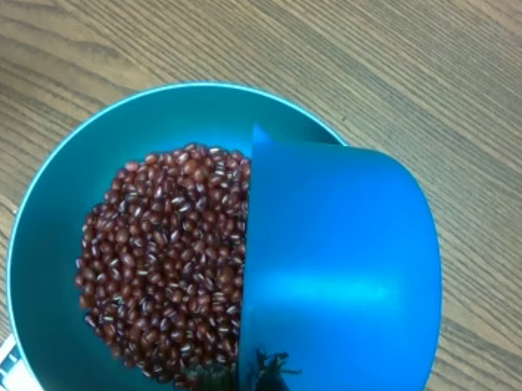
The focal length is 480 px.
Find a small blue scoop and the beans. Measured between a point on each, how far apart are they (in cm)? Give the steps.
Small blue scoop: pixel (338, 285), depth ~ 10.1 cm
Beans: pixel (161, 269), depth ~ 24.4 cm
Difference across the image ~ 6.6 cm
Depth difference = 24.4 - 10.1 = 14.3 cm
Total distance = sqrt(difference across the image**2 + depth difference**2) = sqrt(6.6**2 + 14.3**2) = 15.7 cm
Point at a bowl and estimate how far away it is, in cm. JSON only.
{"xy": [39, 269], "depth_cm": 21.7}
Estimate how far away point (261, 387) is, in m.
0.081
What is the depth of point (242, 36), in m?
0.319
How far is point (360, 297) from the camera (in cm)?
10.1
